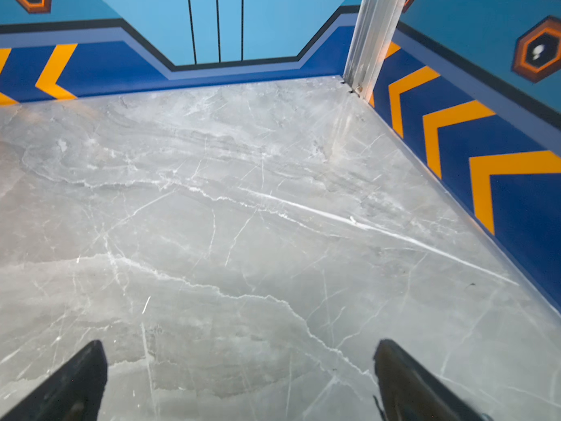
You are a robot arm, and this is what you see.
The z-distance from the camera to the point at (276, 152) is 0.305 meters.
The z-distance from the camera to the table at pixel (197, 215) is 0.239 meters.
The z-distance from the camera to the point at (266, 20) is 0.385 meters.
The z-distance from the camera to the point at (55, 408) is 0.064 meters.
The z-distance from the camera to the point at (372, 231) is 0.252 meters.
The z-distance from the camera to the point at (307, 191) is 0.274 meters.
